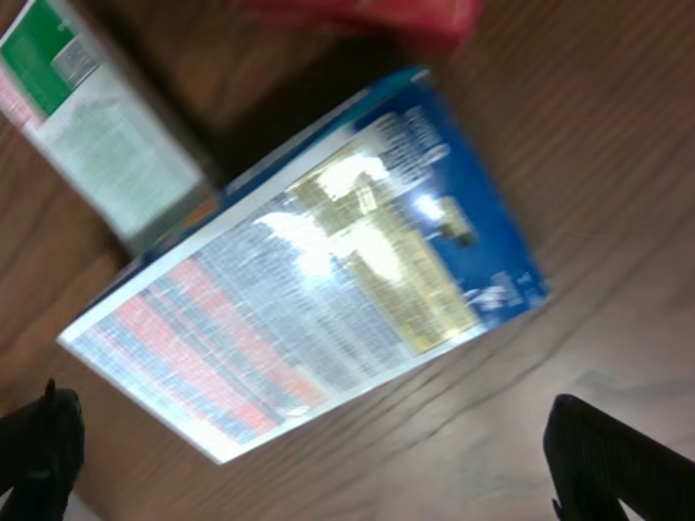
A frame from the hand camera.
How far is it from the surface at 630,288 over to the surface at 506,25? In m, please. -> ~0.119 metres
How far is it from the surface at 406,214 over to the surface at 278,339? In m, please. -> ~0.070 metres
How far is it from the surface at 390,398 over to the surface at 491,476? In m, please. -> ~0.065 metres
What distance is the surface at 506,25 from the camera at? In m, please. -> Approximately 0.181 metres.
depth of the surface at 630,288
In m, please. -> 0.204 metres.
